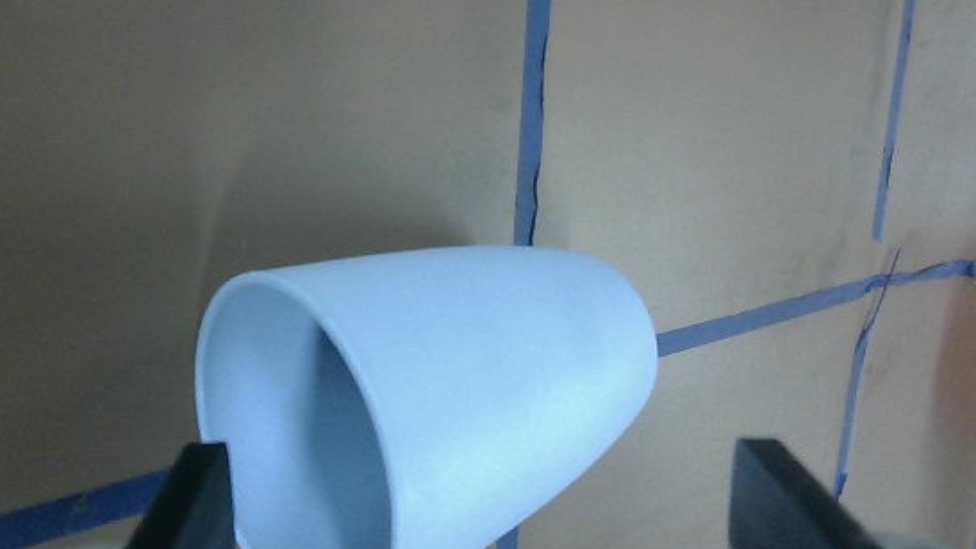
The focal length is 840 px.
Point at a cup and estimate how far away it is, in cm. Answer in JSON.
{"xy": [402, 401], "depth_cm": 15.6}
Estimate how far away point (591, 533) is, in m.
0.321
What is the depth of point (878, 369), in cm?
44.8
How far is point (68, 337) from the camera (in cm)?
18.9
